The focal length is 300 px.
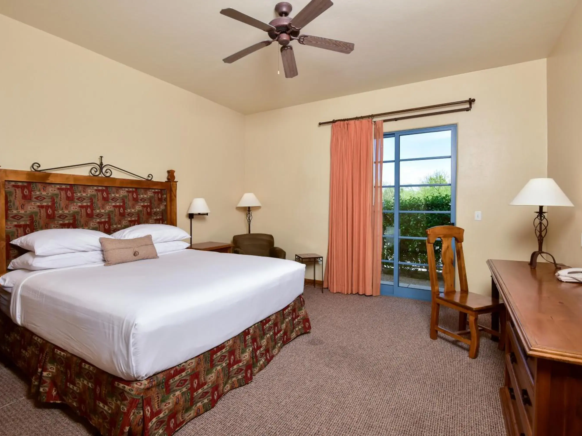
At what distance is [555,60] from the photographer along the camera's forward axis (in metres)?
3.09

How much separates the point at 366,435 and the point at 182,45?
11.8 feet

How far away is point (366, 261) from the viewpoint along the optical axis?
14.0 feet

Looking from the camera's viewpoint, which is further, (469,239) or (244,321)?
(469,239)

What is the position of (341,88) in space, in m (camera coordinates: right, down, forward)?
(0.70, -1.79, 4.21)

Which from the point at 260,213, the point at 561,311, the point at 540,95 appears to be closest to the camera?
the point at 561,311

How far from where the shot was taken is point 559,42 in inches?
117

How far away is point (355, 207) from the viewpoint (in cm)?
434

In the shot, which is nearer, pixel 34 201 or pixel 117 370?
pixel 117 370

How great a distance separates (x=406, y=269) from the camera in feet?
14.0

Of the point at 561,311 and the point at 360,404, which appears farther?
the point at 360,404

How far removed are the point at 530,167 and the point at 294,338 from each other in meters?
3.26

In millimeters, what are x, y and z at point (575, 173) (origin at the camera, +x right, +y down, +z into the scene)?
(2325, -366, 2538)

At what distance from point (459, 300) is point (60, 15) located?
4.19 metres

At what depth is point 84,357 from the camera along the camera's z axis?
5.39 feet

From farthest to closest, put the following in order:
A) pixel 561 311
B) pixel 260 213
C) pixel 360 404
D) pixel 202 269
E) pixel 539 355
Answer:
pixel 260 213, pixel 202 269, pixel 360 404, pixel 561 311, pixel 539 355

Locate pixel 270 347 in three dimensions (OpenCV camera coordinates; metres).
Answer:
(-0.17, 1.05, 2.46)

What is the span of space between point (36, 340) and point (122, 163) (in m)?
2.10

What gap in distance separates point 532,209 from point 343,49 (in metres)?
2.82

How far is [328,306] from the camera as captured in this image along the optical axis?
384 cm

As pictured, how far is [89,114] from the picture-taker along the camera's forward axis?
3.13 metres

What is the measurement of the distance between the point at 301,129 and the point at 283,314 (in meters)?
3.19

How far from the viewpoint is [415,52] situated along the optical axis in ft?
10.7
